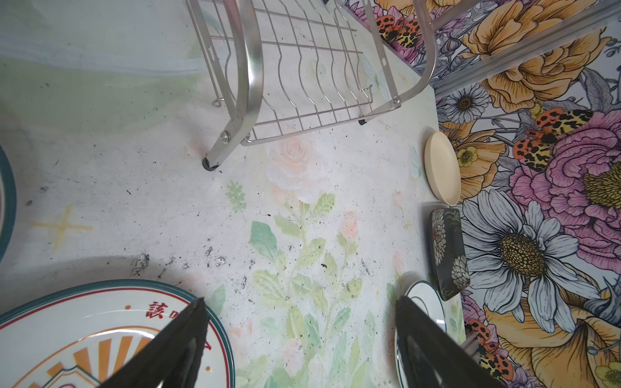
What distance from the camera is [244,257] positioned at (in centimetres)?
25.0

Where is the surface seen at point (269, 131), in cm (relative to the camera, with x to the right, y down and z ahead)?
(-4.5, -7.1, 29.9)

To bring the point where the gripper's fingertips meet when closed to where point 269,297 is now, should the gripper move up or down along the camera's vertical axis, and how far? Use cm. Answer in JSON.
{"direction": "down", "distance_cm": 7.3}

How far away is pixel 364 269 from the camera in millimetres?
374

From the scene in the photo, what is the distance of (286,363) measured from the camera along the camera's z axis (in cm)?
26.3

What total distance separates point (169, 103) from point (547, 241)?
84.3 cm

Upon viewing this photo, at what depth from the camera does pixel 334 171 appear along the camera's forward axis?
1.196 feet

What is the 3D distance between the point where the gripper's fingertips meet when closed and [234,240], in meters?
0.17

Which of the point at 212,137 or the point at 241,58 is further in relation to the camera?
the point at 212,137

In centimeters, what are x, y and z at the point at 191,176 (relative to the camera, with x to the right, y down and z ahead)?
(-11.7, -1.1, 22.9)

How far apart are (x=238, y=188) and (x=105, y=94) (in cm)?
14.3

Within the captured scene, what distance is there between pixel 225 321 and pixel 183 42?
0.952 feet

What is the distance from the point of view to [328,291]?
31.9 centimetres

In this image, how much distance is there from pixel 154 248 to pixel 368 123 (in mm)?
409

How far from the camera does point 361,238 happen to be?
38.2 cm

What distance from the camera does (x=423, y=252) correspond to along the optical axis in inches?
20.26

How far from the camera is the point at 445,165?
63.3cm

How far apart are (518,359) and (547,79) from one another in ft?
2.26

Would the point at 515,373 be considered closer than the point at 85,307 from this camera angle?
No

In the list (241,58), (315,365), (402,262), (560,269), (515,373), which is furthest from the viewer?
(515,373)

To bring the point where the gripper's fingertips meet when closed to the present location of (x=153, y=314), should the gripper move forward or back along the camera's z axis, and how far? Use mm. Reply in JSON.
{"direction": "forward", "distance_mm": 92}

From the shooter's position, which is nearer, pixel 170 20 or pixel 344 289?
pixel 170 20

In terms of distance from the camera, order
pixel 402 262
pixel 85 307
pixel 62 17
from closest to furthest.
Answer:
pixel 85 307 → pixel 62 17 → pixel 402 262

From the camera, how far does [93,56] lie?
0.20m

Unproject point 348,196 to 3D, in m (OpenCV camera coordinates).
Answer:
(0.078, 0.015, 0.377)

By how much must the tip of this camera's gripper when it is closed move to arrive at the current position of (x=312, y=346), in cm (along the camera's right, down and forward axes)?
(1.4, 14.7, 19.4)

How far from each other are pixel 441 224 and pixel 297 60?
516 mm
